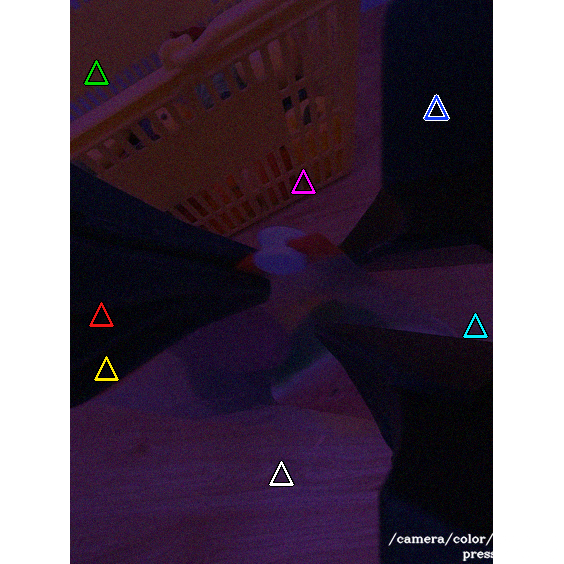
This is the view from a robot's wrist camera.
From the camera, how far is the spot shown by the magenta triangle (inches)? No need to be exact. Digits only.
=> 16
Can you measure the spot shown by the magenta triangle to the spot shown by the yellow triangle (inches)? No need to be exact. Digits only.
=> 14
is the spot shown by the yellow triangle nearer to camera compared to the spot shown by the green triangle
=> Yes
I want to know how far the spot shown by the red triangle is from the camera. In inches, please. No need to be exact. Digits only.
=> 4
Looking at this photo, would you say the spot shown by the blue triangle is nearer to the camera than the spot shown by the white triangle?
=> Yes
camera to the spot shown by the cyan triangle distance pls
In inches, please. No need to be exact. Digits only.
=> 13
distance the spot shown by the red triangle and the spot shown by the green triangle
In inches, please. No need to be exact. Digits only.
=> 20
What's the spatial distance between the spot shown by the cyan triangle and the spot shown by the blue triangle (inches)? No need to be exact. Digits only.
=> 14
